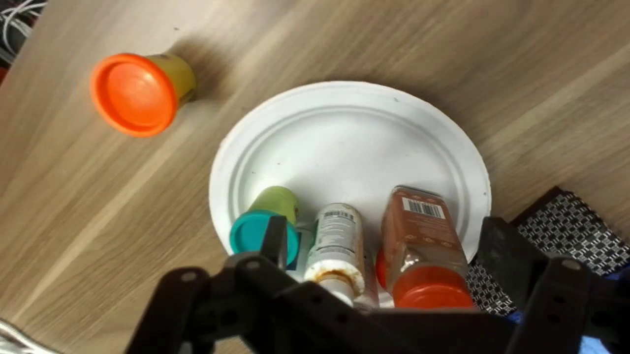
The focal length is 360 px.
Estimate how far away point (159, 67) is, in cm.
22.1
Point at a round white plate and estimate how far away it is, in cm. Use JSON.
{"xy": [344, 139], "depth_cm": 27.4}
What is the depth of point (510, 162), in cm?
27.1
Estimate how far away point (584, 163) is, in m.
0.27
